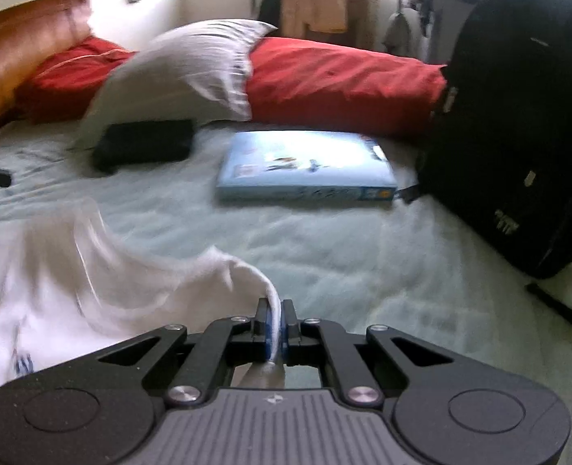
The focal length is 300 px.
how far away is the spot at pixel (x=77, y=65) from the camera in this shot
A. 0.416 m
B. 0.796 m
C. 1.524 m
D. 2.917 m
B

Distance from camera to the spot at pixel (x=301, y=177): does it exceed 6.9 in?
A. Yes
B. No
A

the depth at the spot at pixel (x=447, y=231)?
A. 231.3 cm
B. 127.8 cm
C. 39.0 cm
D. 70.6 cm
C

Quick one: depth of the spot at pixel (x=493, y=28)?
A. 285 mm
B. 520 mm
A

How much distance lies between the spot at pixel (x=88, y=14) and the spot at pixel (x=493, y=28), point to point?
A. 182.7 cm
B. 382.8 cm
A

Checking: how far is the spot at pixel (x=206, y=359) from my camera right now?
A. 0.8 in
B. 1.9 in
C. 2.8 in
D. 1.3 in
C

